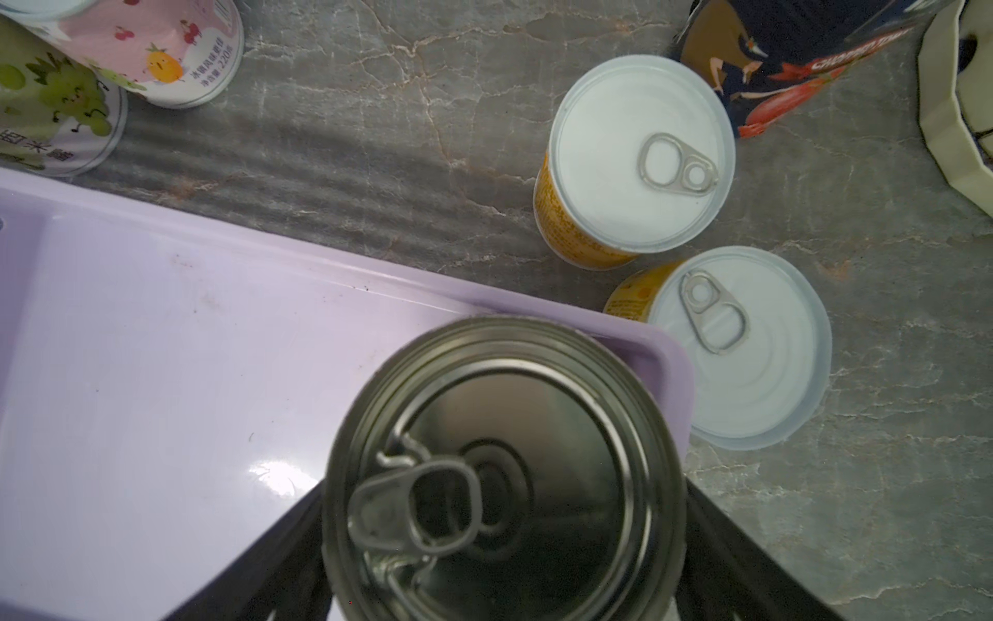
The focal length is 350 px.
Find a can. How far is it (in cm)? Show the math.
Pixel: (636, 175)
Edge pixels: (549, 142), (727, 192)
Size in pixels = √((727 − 549)² + (192 − 142)²) = 185 px
Actual size ≈ 7.3 cm
Distance from the camera = focal length × actual size ÷ size in pixels = 350 × 7.3 ÷ 185 = 13.8 cm
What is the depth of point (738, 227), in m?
0.201
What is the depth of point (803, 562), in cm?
19.8
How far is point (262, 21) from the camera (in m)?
0.198
